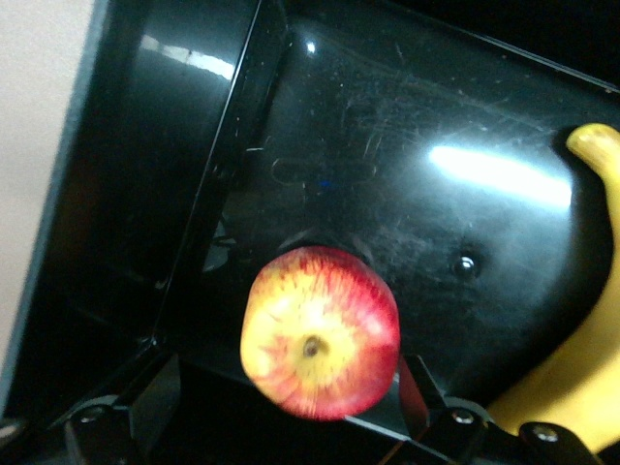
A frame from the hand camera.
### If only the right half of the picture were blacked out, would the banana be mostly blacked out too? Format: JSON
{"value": "yes"}

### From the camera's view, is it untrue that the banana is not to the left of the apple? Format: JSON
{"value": "no"}

